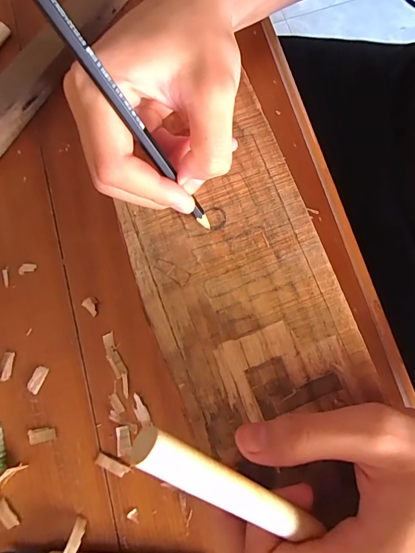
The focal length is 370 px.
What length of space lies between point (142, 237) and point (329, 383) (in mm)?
140

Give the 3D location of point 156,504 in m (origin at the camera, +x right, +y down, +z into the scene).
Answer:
(-0.031, 0.140, 0.248)

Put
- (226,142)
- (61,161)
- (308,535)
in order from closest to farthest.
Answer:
1. (308,535)
2. (226,142)
3. (61,161)

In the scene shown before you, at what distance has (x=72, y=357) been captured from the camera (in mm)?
263

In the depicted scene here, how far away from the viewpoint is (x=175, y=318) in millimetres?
222

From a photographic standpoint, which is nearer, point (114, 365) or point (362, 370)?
point (362, 370)

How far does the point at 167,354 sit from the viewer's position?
0.22 meters

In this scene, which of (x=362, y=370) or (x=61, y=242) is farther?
(x=61, y=242)

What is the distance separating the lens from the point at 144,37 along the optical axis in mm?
166

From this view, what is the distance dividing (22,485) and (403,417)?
0.23m

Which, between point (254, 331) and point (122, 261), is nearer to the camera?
point (254, 331)

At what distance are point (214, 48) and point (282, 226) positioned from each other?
0.350 ft

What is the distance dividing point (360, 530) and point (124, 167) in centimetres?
18.0

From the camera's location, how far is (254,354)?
0.711ft

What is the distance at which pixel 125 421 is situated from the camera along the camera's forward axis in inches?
9.99

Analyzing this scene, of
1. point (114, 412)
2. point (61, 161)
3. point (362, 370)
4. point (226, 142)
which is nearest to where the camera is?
point (226, 142)

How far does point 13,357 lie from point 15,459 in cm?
6.3

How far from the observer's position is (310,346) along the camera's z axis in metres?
0.21

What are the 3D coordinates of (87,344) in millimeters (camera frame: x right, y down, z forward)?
(-81, 45, 264)

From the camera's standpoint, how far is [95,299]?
0.27 m

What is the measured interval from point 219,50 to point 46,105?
6.88 inches

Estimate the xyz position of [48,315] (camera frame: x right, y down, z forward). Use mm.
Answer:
(-109, 25, 268)

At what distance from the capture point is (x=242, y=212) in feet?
0.74
